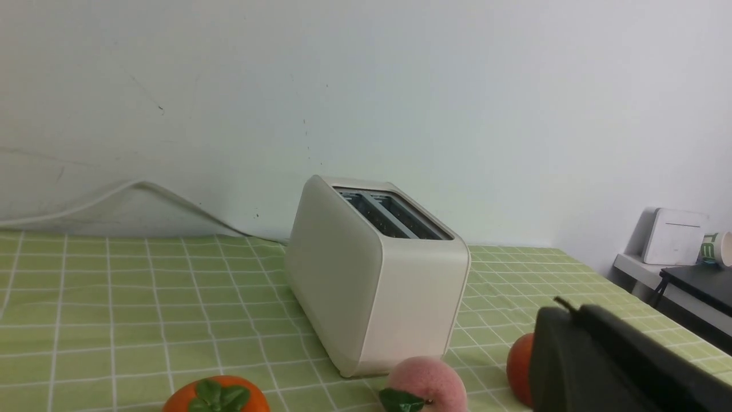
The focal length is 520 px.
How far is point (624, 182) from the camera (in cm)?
114.6
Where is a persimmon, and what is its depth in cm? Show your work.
Position in the image: (219, 393)
Opposite edges: (173, 393), (263, 393)
Size in the image = 263 - 173 = 90 px
Physical size ~ 6.6 cm
Distance from the camera = focal length * physical size / size in the image = 520 * 6.6 / 90 = 38.1 cm
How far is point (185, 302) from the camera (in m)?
0.587
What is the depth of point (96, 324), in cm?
51.3
